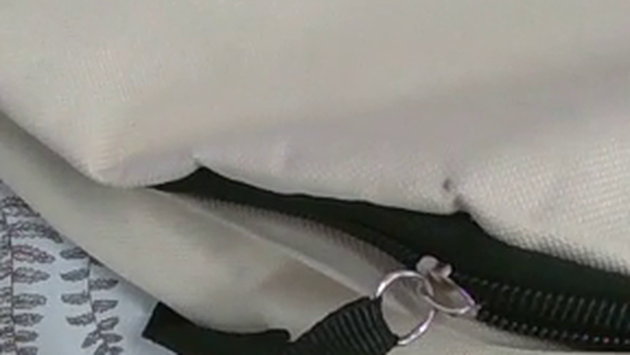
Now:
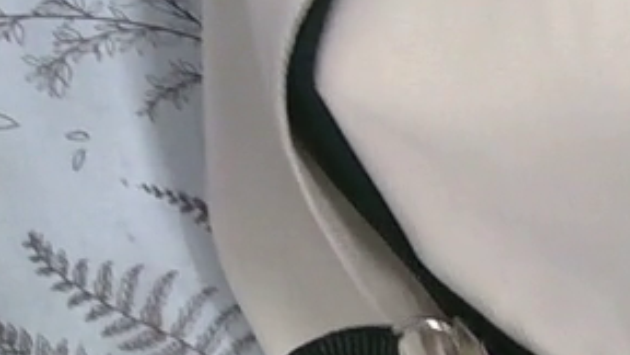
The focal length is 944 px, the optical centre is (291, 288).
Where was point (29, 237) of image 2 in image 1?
out of view
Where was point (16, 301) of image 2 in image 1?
out of view
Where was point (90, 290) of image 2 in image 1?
out of view
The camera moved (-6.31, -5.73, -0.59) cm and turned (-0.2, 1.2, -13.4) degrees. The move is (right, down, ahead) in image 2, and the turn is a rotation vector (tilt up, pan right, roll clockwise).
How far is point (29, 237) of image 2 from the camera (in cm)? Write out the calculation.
Same point in image 1: out of view, so can't triangulate
Depth ≈ 21.3 cm
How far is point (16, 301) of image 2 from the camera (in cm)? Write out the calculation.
Same point in image 1: out of view, so can't triangulate
Depth ≈ 21.1 cm
